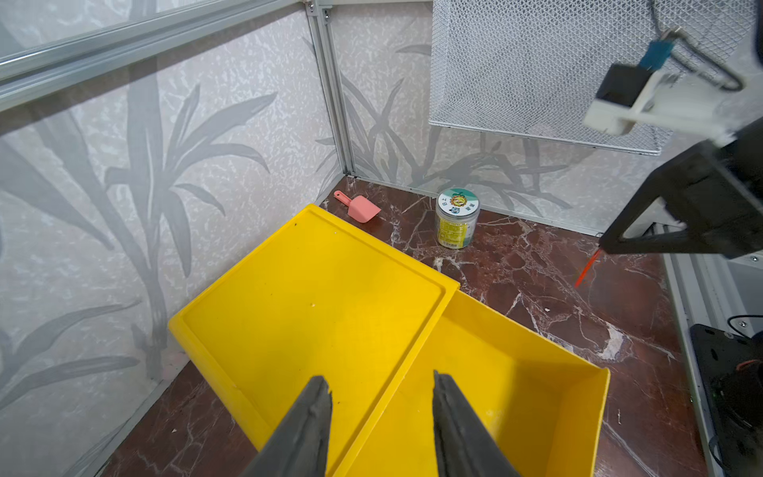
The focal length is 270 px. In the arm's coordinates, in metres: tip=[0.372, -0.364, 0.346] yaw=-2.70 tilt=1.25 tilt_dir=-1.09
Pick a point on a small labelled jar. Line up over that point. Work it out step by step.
Small labelled jar: at (457, 209)
Going straight down, the gripper lands at: (403, 462)
Gap right in the picture ≈ 0.121 m
Gap up in the picture ≈ 0.359 m
Picture right, in the arm's axes = (cos(yaw), sin(yaw)) = (cos(-2.70), sin(-2.70)) = (-0.904, -0.427)
Picture up, in the arm's axes = (-sin(yaw), cos(yaw)) = (0.427, -0.904)
Move = gap right × picture right + gap up × picture up = 0.121 × (-0.904, -0.427) + 0.359 × (0.427, -0.904) = (0.044, -0.376) m
Target = tip + move = (0.372, -0.364) + (0.044, -0.376) = (0.416, -0.740) m
Distance to move = √(0.044² + (-0.376)²) = 0.379 m
Lined up already (within 0.02 m)? 0.379 ≥ 0.02, so no
